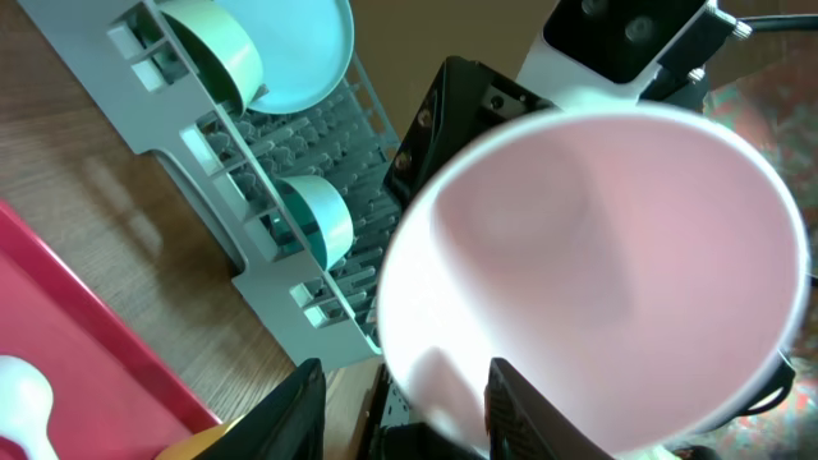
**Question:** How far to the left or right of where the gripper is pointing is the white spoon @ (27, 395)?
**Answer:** Estimate: 0.233m left.

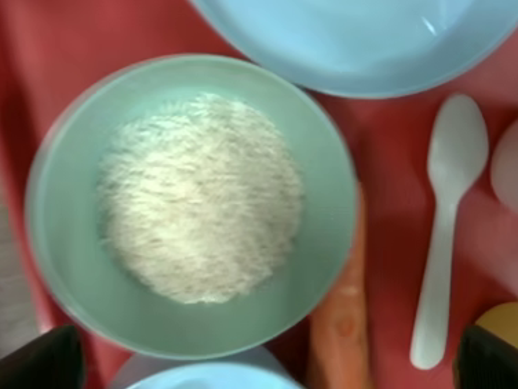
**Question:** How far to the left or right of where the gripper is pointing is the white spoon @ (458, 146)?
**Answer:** Estimate: 0.095m right.

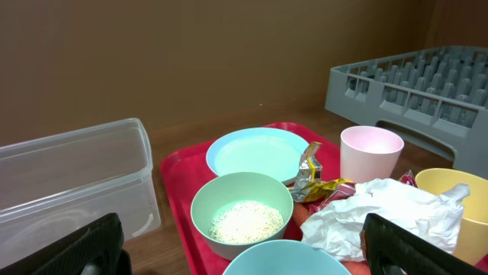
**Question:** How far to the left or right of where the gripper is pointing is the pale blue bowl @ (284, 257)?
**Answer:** Estimate: 0.039m right.

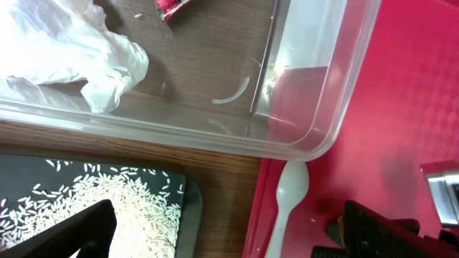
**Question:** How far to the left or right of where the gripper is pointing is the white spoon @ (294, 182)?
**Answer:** Estimate: 0.062m right.

